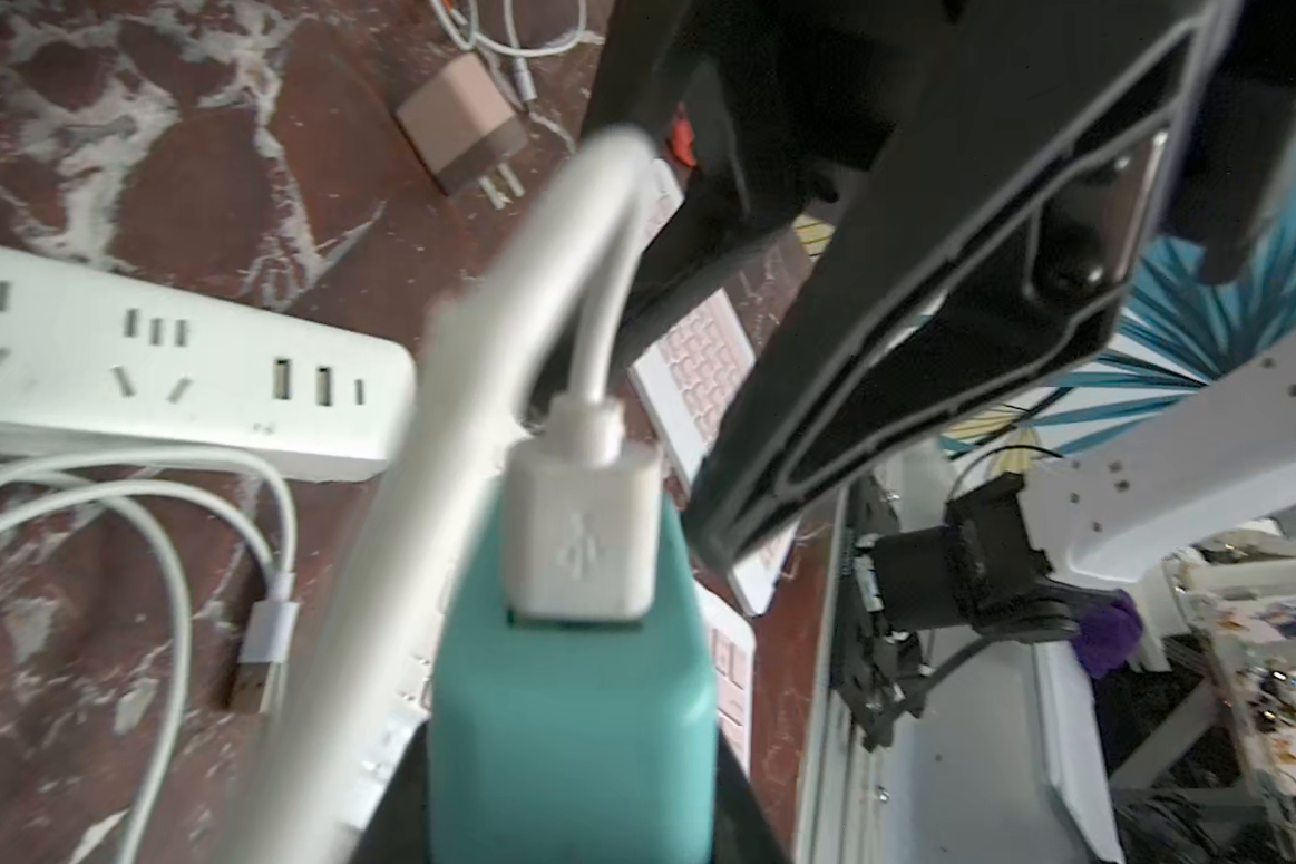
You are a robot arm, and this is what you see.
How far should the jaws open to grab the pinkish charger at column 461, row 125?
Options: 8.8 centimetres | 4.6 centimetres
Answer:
4.6 centimetres
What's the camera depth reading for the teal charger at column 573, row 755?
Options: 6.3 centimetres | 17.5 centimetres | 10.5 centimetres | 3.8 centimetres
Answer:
6.3 centimetres
